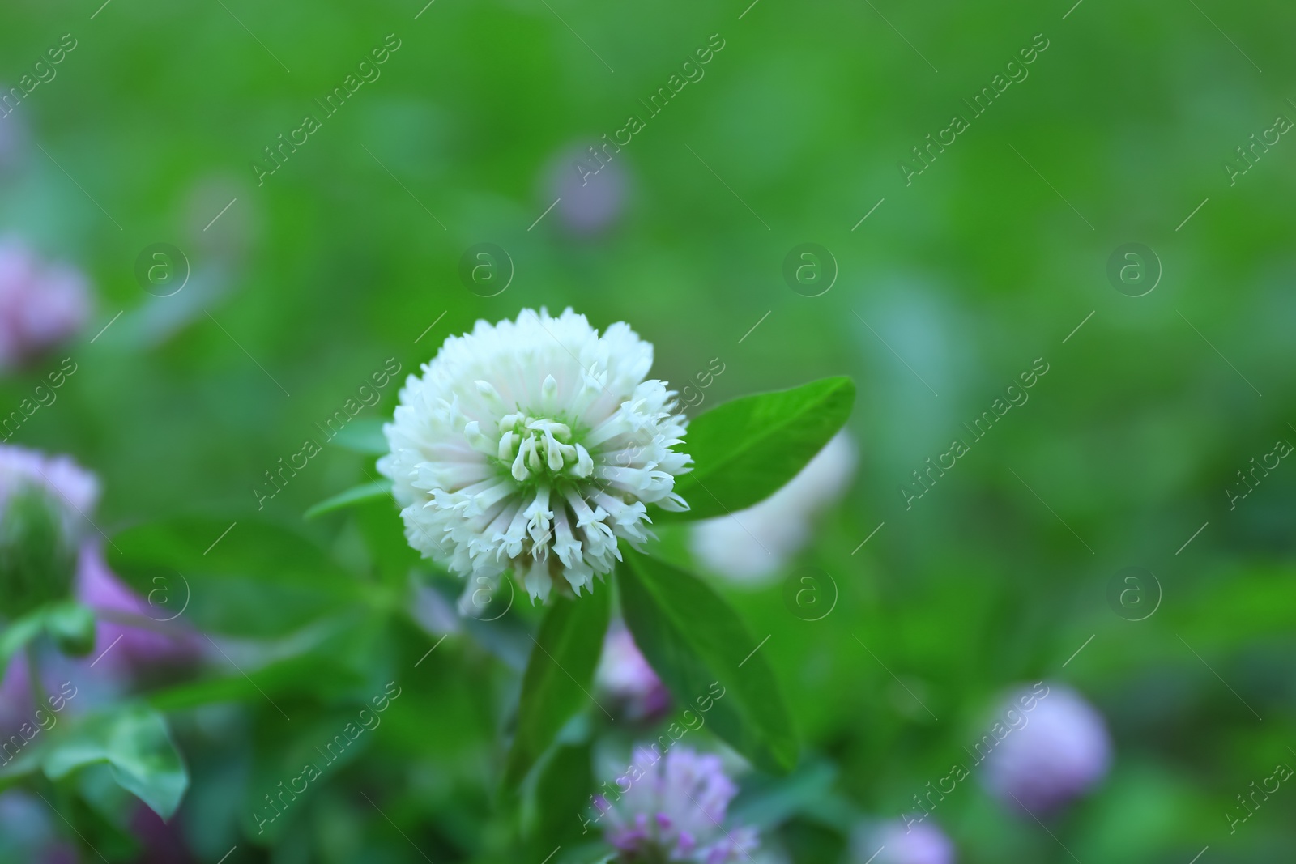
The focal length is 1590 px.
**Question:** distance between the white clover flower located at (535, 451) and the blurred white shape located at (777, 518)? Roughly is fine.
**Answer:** 80 millimeters

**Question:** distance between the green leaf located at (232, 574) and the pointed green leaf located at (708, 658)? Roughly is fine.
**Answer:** 51 millimeters

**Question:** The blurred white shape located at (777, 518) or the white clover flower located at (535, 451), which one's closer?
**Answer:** the white clover flower

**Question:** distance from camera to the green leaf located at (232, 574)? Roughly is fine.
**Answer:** 161 millimeters

